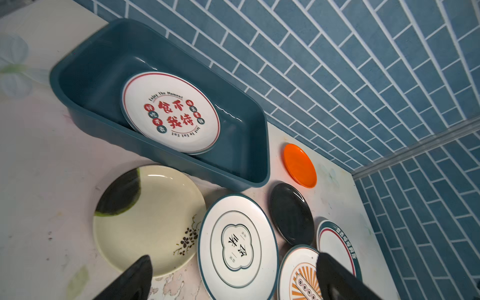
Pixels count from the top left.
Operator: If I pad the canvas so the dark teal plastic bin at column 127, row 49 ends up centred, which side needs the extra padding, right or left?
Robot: left
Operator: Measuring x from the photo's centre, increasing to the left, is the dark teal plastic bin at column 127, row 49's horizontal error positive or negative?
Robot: positive
